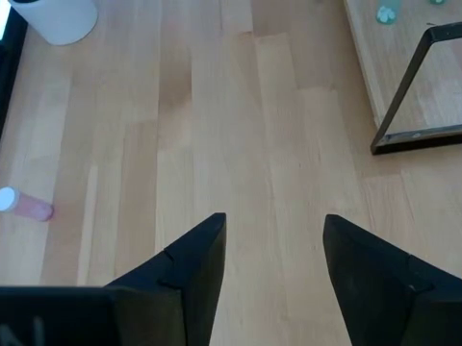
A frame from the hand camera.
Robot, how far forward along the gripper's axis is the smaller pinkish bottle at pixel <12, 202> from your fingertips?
Roughly 21 centimeters ahead of the tips.
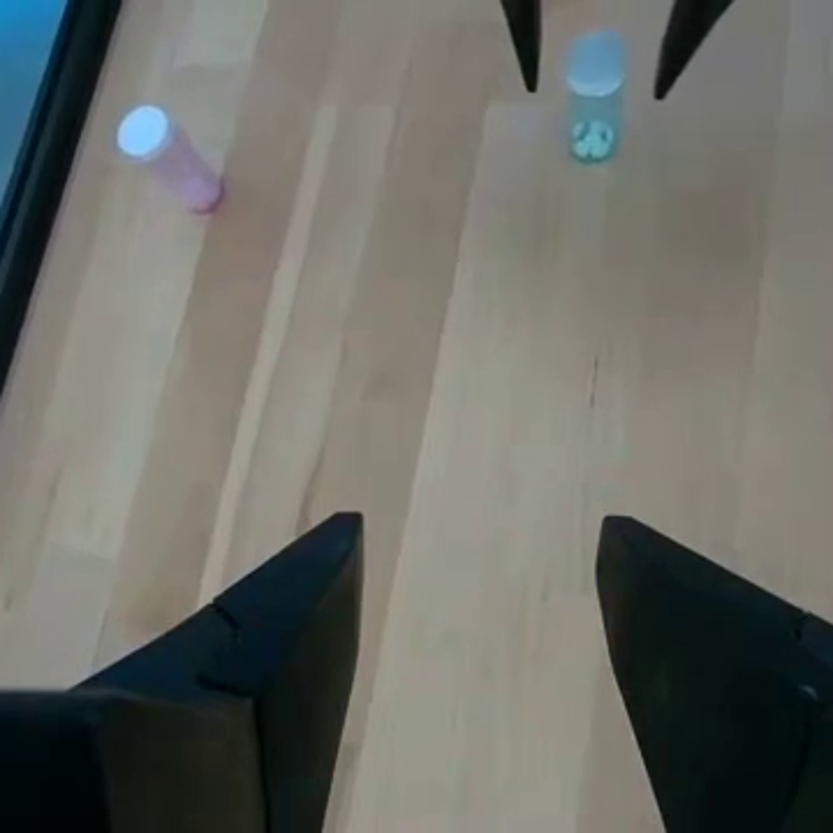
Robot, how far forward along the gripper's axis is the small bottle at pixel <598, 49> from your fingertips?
Roughly 25 centimeters ahead of the tips.
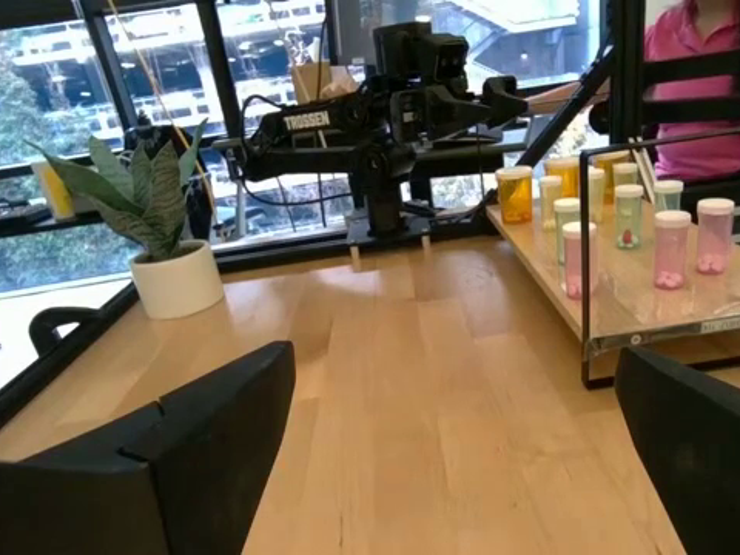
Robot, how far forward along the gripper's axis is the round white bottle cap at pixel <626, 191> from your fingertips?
Roughly 40 centimeters ahead of the tips.
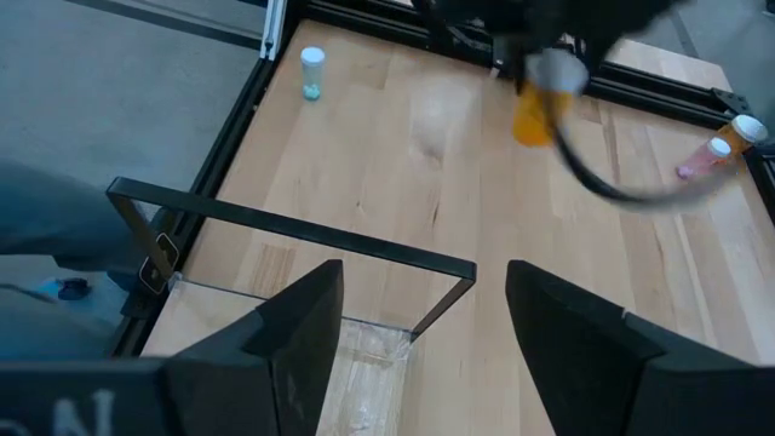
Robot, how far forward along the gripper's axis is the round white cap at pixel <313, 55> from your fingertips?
Roughly 40 centimeters ahead of the tips.
